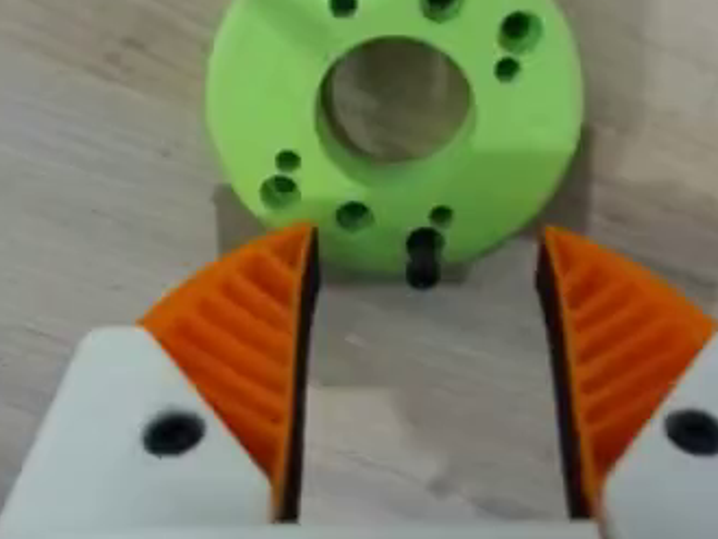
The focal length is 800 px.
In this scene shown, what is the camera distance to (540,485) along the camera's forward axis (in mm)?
262

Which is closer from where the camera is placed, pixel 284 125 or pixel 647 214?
pixel 284 125

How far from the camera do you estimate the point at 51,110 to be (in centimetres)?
20.9

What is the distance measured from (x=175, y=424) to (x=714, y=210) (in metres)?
0.15

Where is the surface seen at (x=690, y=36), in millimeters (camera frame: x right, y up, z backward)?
(82, 58, -189)

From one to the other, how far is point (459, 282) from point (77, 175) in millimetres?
108

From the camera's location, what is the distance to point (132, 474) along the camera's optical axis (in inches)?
5.30

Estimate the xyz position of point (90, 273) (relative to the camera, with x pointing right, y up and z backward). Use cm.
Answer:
(-7.5, -0.1, -23.2)

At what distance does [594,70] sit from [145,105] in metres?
0.12

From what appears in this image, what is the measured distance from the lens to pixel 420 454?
258mm

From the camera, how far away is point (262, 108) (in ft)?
0.60

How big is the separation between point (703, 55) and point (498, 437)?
0.427ft

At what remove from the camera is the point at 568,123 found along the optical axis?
0.18 metres

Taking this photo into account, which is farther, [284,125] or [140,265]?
[140,265]

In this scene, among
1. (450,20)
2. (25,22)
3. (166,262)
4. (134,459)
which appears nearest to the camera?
(134,459)

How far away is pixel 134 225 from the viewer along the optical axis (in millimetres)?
224

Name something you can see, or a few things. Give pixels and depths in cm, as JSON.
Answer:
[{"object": "lime-green disc", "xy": [396, 84], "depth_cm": 20.0}, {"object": "screw", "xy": [420, 258], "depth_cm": 19.6}]

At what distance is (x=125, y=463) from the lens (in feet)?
0.45
